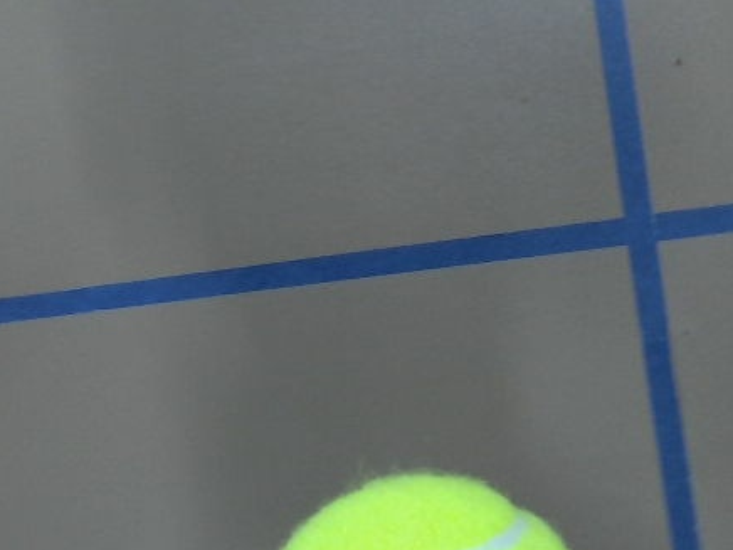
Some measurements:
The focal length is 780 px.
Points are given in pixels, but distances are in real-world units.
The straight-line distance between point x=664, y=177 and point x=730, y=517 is 5 inches.
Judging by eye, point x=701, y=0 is 11 inches from the camera.
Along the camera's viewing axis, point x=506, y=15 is 11 inches out.
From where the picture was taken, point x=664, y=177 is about 11 inches away.
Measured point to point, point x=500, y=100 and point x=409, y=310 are 3 inches apart.
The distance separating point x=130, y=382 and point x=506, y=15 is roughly 8 inches.
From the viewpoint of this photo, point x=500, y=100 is 11 inches away.
